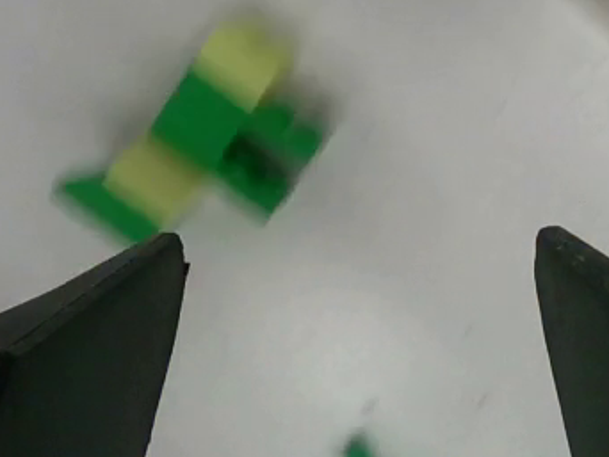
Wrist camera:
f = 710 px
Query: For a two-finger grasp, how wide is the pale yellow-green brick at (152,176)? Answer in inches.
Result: approximately 1.3 inches
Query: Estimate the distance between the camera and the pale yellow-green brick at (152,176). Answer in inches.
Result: approximately 11.4 inches
